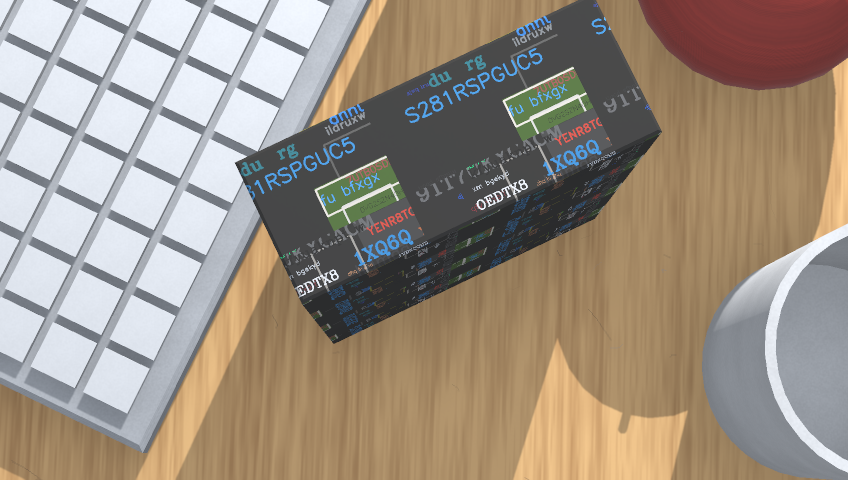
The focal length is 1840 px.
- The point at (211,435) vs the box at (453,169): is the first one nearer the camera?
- no
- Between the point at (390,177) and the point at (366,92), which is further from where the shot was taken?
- the point at (366,92)
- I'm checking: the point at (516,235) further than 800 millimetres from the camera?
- no
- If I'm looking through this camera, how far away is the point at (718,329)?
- approximately 590 millimetres
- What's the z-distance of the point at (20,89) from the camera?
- approximately 605 millimetres
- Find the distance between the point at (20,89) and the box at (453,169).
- approximately 215 millimetres
